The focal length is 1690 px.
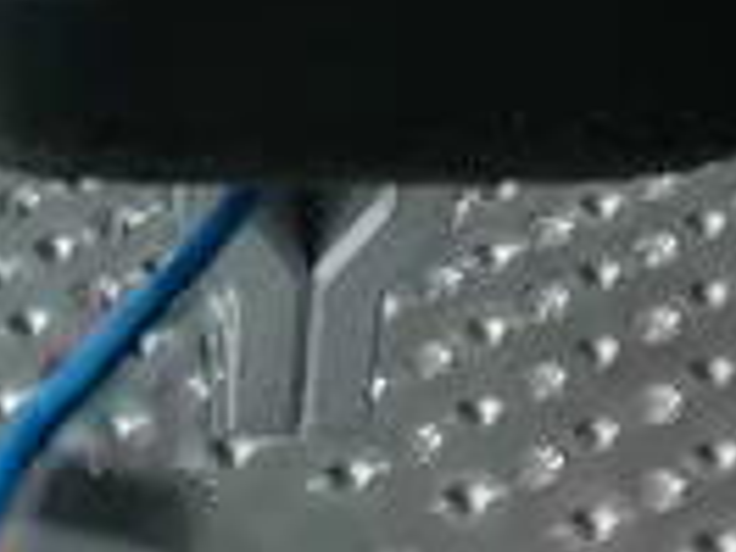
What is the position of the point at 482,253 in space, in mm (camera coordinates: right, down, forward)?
(22, -4, 327)

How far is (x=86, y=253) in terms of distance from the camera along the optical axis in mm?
310

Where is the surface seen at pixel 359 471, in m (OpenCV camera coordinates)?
(-0.001, 0.033, 0.285)

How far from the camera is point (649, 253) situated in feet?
1.10

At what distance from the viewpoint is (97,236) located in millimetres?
314

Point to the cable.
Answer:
(86, 370)

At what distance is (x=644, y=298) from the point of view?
32.5 centimetres

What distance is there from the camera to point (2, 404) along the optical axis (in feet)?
0.92

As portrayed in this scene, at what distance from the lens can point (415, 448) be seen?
0.29 m

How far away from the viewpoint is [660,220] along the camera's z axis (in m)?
0.34

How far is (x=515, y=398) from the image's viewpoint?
0.30m
